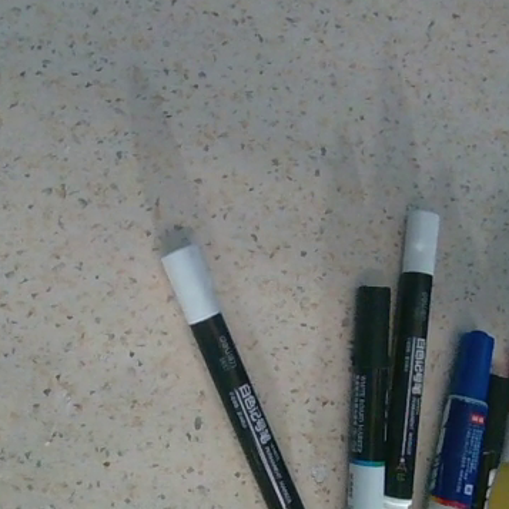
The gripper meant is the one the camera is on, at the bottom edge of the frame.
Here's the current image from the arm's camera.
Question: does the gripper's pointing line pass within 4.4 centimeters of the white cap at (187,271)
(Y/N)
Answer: Y

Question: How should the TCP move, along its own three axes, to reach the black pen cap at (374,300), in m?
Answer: Right by 0.065 meters, down by 0.051 meters, forward by 0.162 meters

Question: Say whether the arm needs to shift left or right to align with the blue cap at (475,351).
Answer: Right

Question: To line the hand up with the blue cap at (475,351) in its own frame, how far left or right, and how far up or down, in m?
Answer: Right by 0.119 meters, down by 0.081 meters

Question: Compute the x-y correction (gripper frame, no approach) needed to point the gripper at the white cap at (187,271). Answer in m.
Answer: Left by 0.020 meters, down by 0.026 meters

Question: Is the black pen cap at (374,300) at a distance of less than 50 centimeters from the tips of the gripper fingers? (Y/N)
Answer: Y

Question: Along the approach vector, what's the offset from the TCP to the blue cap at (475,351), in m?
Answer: 0.164 meters

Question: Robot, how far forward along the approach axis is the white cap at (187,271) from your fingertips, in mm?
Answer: 139 millimeters

